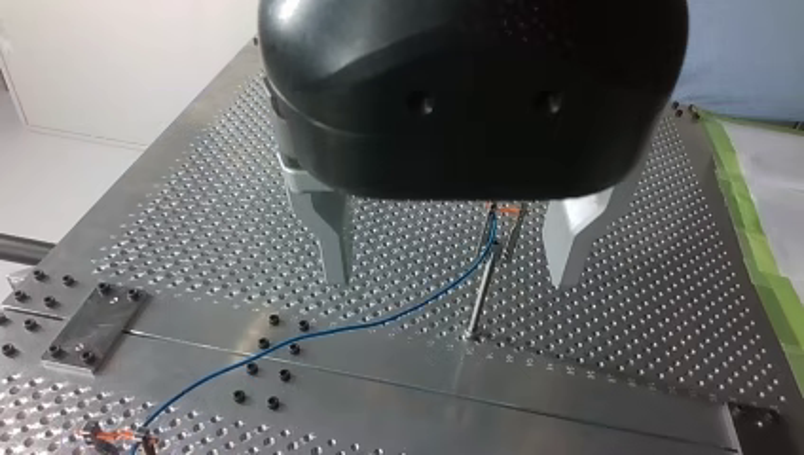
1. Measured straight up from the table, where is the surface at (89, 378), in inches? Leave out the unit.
0.0
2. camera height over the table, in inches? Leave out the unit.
17.6
